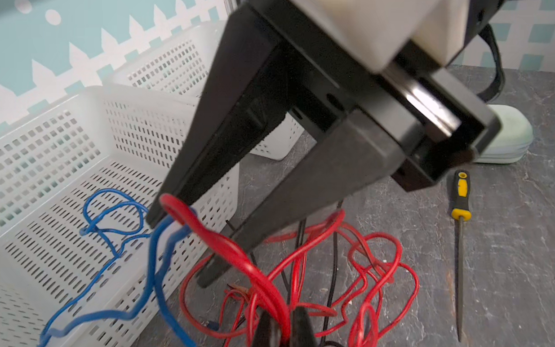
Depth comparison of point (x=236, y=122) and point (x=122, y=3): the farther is point (x=122, y=3).
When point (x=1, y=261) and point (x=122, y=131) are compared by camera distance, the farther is point (x=122, y=131).
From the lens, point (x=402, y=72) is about 9.3 cm away.
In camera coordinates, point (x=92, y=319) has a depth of 19.7 cm.
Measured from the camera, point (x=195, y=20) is 67.5 cm away.
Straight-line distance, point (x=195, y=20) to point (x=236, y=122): 67.1 cm.
